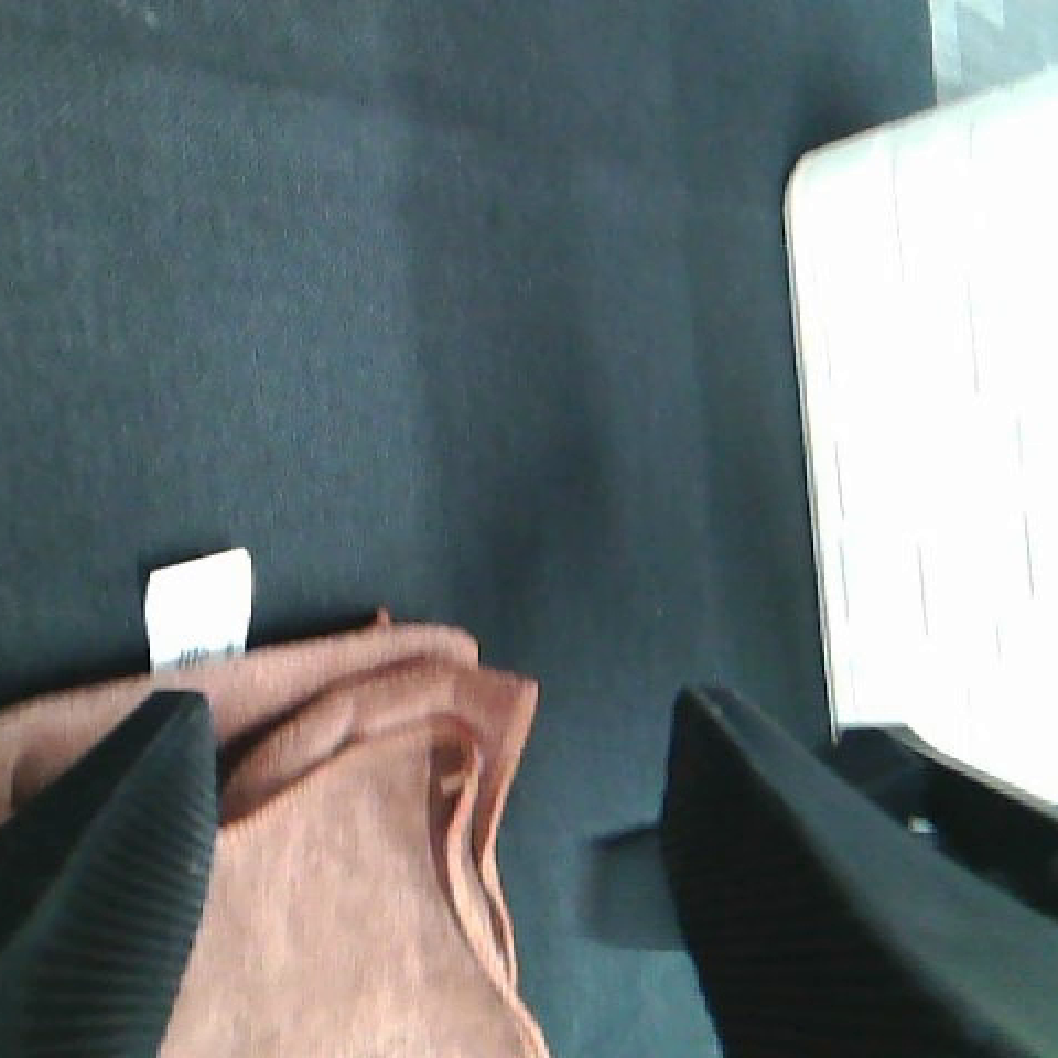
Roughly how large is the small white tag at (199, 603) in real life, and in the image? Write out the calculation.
Physical size ≈ 2.3 cm
Edges: (193, 559), (207, 658)
Size in the image = √((207 - 193)² + (658 - 559)²) = 100 px
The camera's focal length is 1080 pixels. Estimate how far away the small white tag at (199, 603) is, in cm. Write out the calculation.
Depth = focal length · physical size / size in the image = 1080 · 2.3 / 100 = 24.8 cm
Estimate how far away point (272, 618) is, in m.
0.272
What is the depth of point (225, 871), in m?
0.254
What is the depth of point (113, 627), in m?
0.239
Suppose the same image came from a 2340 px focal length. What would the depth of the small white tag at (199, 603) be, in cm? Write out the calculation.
Depth = focal length · physical size / size in the image = 2340 · 2.3 / 100 = 53.8 cm
